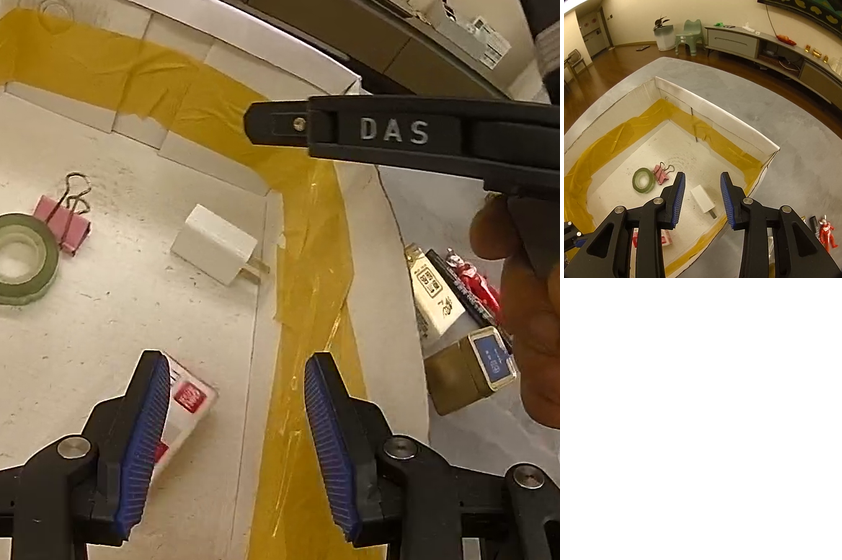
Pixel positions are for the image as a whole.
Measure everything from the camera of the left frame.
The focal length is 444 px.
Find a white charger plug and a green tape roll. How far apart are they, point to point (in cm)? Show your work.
White charger plug: pixel (213, 243), depth ≈ 24.9 cm
Green tape roll: pixel (13, 258), depth ≈ 20.8 cm
Difference across the image ≈ 10.2 cm
Depth difference = 24.9 - 20.8 = 4.1 cm
Distance = √(difference across the image² + depth difference²) = √(10.2² + 4.1²) = 11.0 cm
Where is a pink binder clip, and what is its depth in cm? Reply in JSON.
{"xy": [65, 222], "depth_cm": 23.2}
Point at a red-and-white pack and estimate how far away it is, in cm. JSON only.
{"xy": [188, 410], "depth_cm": 19.9}
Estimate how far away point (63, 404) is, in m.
0.188
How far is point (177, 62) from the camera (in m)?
0.256
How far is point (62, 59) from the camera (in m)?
0.257
